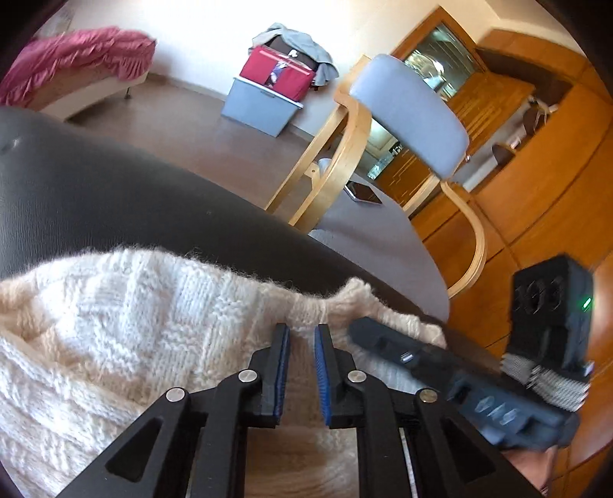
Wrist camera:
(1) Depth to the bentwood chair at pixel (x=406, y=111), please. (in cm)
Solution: Close to 54.1 centimeters.
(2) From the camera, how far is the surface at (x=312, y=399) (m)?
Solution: It's about 0.108 meters away.
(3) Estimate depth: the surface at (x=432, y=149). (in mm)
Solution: Approximately 622 millimeters.
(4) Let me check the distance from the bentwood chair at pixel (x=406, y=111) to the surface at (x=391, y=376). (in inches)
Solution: I'd say 28.6 inches.
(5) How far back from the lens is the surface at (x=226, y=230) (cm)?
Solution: Maybe 15.9 centimeters.
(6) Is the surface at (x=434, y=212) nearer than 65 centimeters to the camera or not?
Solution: no
